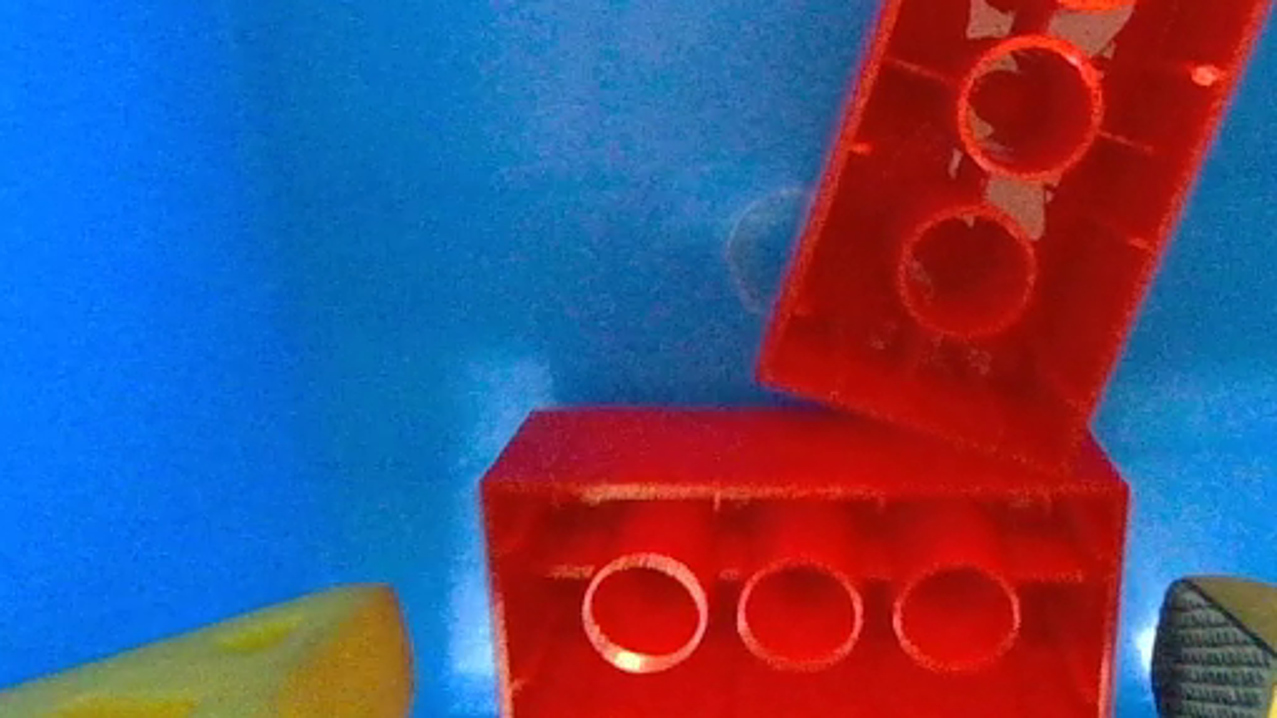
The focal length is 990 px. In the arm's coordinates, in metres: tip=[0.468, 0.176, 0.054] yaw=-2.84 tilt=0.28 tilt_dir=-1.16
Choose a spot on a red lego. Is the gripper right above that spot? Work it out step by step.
Red lego: at (967, 568)
Where the gripper would land: (786, 592)
Error right in the picture ≈ 0.018 m
Error up in the picture ≈ 0.004 m
Picture right, in the arm's axes = (cos(yaw), sin(yaw)) = (cos(-2.84), sin(-2.84)) = (-0.955, -0.297)
Picture up, in the arm's axes = (-sin(yaw), cos(yaw)) = (0.297, -0.955)
Move = error right * picture right + error up * picture up = 0.018 * (-0.955, -0.297) + 0.004 * (0.297, -0.955) = (-0.016, -0.009) m
New position = tip + move = (0.468, 0.176) + (-0.016, -0.009) = (0.452, 0.167) m
Length of the move = sqrt((-0.016)^2 + (-0.009)^2) = 0.018 m
Lined up (within 0.02 m)? 0.018 < 0.02, so yes
